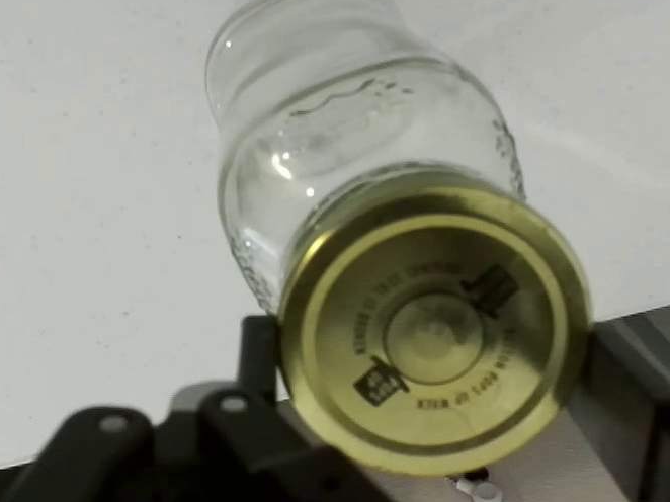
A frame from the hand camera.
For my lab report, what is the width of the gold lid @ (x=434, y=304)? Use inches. My estimate is 2.5 in.
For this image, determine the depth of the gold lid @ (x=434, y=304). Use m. Looks like 0.152 m.
